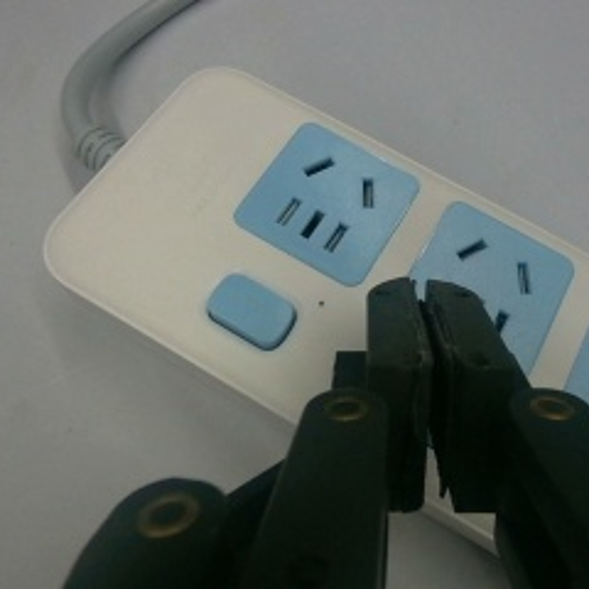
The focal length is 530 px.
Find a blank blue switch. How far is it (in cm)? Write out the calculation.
Pixel: (251, 310)
Edge pixels: (216, 289), (287, 333)
Apparent span = √((287 - 216)² + (333 - 289)²) = 84 px
Physical span ≈ 1.8 cm
Depth = focal length · physical span / apparent span = 530 · 1.8 / 84 = 11.4 cm
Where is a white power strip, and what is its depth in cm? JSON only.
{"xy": [344, 325], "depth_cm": 11.6}
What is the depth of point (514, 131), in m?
0.176
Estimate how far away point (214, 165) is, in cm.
12.7
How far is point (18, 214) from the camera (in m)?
0.148
